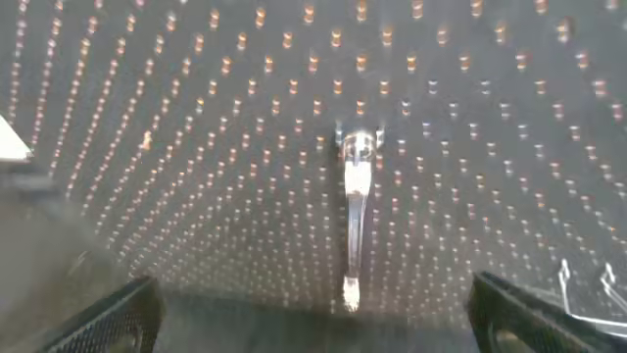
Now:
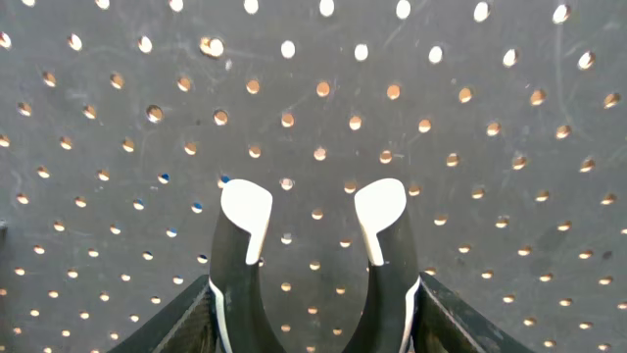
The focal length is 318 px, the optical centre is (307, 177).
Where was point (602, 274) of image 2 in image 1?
out of view
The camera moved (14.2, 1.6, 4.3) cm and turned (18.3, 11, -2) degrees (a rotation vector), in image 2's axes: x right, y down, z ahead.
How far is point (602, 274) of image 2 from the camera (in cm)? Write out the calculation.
Same point in image 1: out of view, so can't triangulate
Estimated depth ≈ 14.0 cm
